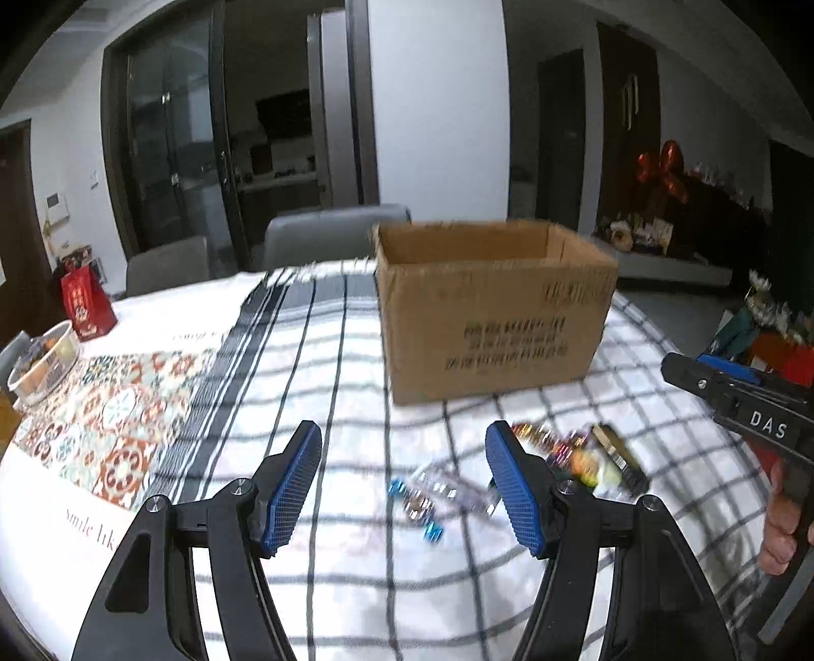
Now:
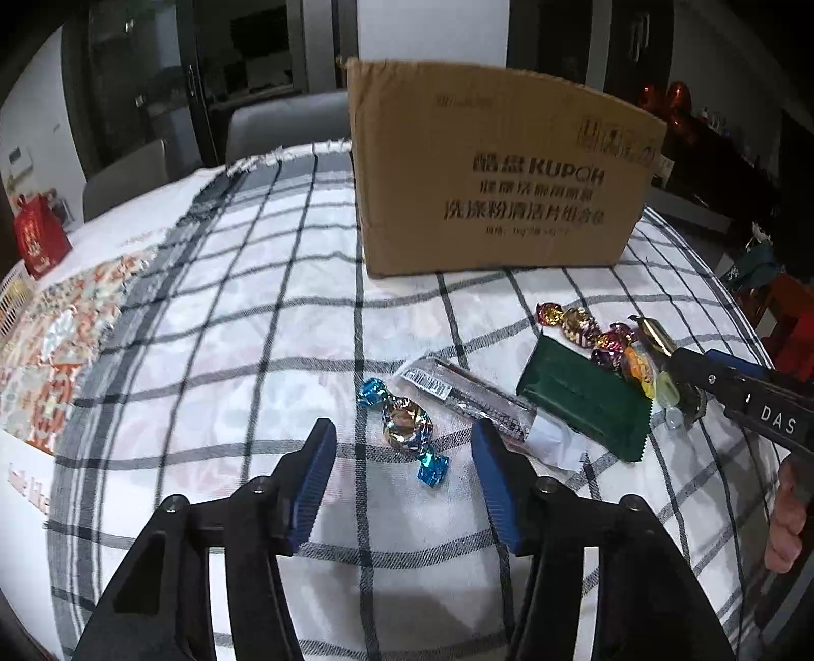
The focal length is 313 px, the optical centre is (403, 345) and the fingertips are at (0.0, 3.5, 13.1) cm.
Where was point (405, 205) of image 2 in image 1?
[418, 363]
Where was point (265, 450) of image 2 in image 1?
[327, 521]
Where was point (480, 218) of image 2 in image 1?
[470, 367]
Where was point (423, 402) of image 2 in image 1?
[428, 493]
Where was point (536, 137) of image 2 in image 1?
[509, 306]
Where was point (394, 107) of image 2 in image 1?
[409, 304]
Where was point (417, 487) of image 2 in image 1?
[423, 544]
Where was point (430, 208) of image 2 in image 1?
[435, 363]
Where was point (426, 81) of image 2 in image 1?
[431, 283]
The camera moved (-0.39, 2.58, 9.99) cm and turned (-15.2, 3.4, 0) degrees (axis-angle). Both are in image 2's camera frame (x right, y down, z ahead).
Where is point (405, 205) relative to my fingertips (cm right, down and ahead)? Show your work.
In image 1: (418, 363)
Lens distortion: too large to triangulate
Depth by eye ≈ 17.7 cm
Right of the camera ≈ 0.1 cm
Down from the camera ≈ -8.6 cm
Offset = (right, down, depth) − fingertips = (0.1, -8.6, 17.7) − (0.0, 3.5, 13.1) = (0.1, -12.1, 4.6) cm
Between the fingers? no
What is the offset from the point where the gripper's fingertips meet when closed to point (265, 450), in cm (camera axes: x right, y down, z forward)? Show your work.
In image 1: (327, 521)
Lens distortion: large, but it has little effect on this depth
With the camera's turn undone = (327, 521) rotated by (15.2, -3.4, 0) degrees = (316, 426)
Parallax in x = 316 − 265 = 51 px
Pixels from centre = 316 − 403 = -87 px
Depth = (focal length × move right − pixels from centre × move ahead) / parallax = (313 × (-0.39) − (-87) × 9.99) / 51 = (-122.07 − (-869.13)) / 51 = 747.06 / 51 = 14.6 cm
Right of the camera ≈ -7.2 cm
Down from the camera ≈ 5.5 cm
Offset = (right, down, depth) − fingertips = (-7.2, 5.5, 14.6) − (0.0, 3.5, 13.1) = (-7.2, 2.0, 1.5) cm
Between the fingers? no
